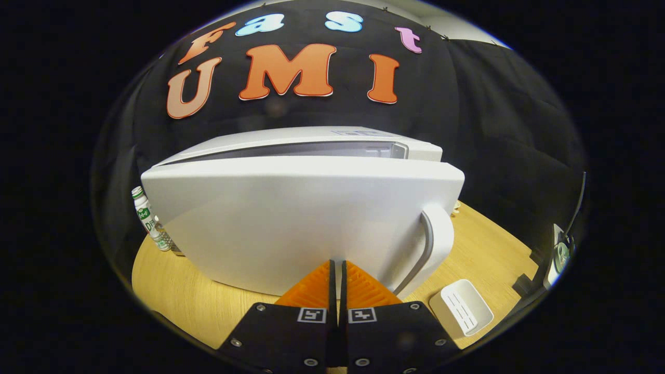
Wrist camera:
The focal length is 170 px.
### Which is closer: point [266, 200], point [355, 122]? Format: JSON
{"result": "point [266, 200]"}

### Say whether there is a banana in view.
No, there isn't.

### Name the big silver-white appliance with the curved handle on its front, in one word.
Microwave

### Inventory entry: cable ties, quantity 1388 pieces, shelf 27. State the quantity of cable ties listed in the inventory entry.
1388 pieces

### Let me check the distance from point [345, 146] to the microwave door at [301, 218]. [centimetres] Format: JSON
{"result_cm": 11}

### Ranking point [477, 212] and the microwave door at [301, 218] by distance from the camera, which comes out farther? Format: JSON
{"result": "point [477, 212]"}

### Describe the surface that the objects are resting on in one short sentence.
They are on a light wooden table.

